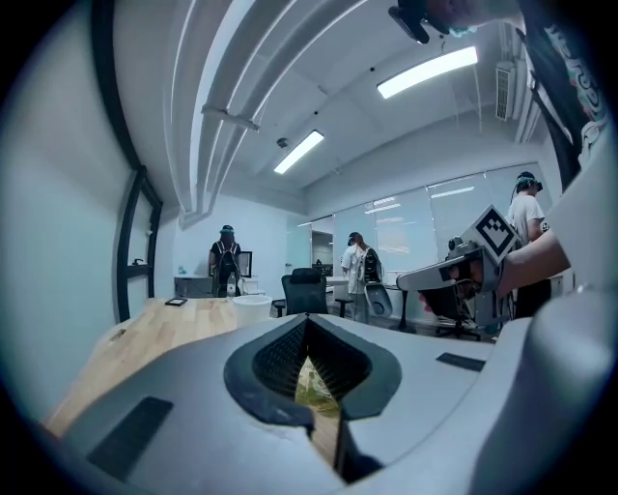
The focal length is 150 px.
1. How far would I have to move to get from the glazed wall near (415, 227) to the point at (178, 267) in a straight line?
(A) 2.03 m
(B) 4.67 m
(C) 1.34 m
(D) 3.08 m
B
2. Could you estimate how far the point at (285, 174) is from the camera?
(A) 3.81 m
(B) 1.82 m
A
3. What distance is there between the point at (304, 193) and the point at (212, 213)?
(A) 9.88 m
(B) 5.39 m
(C) 2.94 m
C
4. Check whether the distance from the camera to the point at (393, 300) exceeds 2 m.
(A) Yes
(B) No
A
5. How far back from the lens is the glazed wall near (415, 227)?
(A) 3.43 m
(B) 2.36 m
B
6. Tell me how much more distant the point at (354, 199) is than the point at (178, 267).
(A) 0.61 m
(B) 1.08 m
(C) 0.34 m
(D) 0.19 m
B
7. how far between the point at (297, 257) and the point at (393, 300)
(A) 1.31 m
(B) 2.76 m
B
